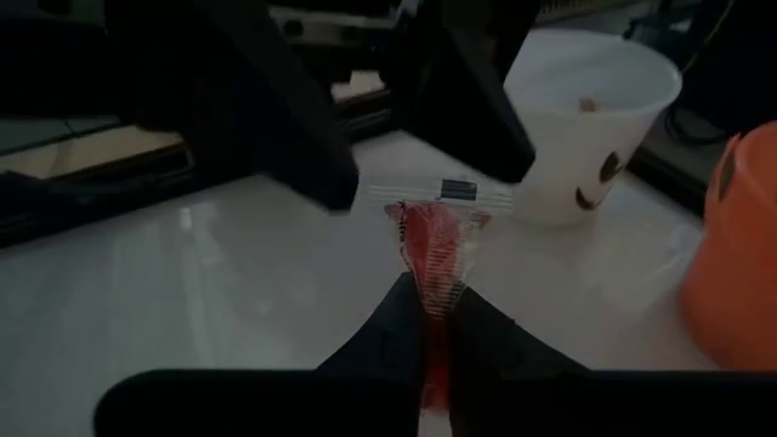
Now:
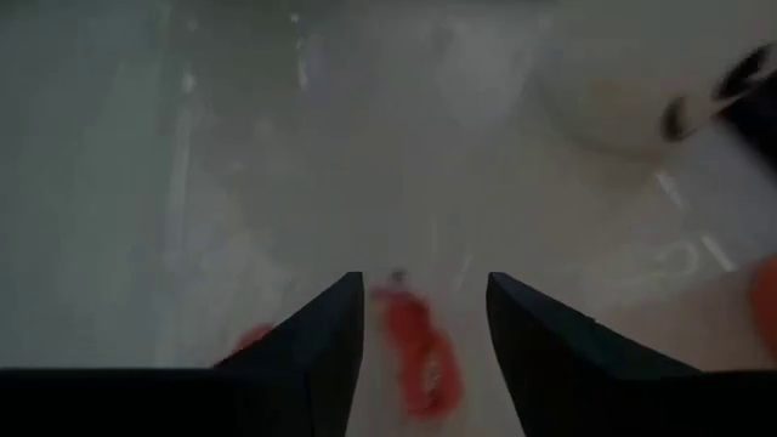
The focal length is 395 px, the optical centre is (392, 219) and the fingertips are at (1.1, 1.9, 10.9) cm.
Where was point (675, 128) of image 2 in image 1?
[586, 204]
